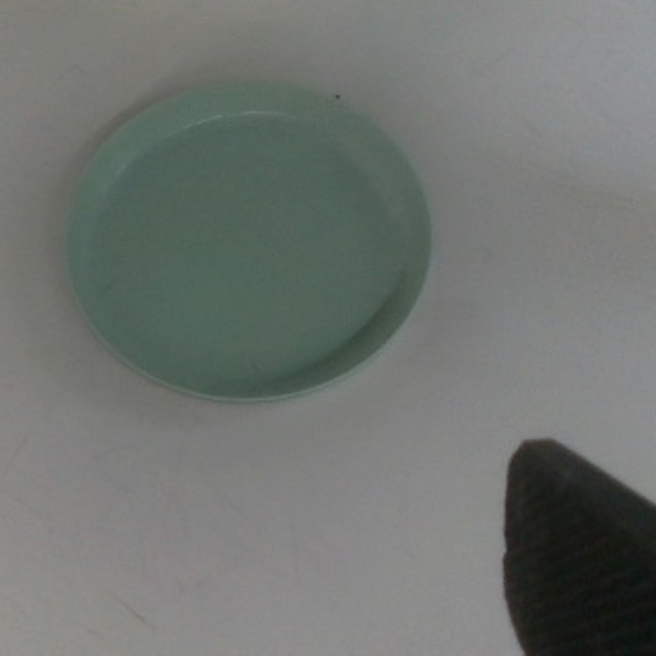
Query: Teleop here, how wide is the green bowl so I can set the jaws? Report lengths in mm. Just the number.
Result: 192
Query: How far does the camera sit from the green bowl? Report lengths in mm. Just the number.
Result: 506
